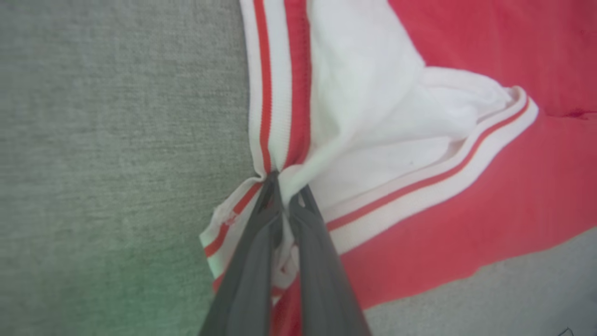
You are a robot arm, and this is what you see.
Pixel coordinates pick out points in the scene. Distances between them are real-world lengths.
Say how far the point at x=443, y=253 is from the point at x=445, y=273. 0.014m
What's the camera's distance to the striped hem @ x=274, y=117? 0.089m
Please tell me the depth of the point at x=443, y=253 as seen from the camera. 0.123m
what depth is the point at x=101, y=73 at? 0.076m
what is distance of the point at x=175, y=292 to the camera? 0.086m
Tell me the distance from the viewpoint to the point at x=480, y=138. 0.120m
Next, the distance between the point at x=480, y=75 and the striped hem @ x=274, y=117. 0.113m
